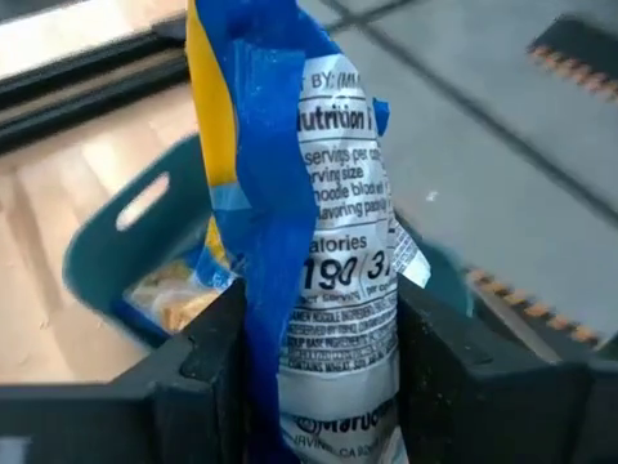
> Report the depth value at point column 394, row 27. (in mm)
1916 millimeters
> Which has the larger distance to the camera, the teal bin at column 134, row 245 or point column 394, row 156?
point column 394, row 156
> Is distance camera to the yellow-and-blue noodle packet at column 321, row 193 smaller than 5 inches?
yes
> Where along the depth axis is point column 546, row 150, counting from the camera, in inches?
63.4 inches
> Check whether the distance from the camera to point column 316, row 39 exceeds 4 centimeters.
yes
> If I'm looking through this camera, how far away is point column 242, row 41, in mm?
75 millimeters
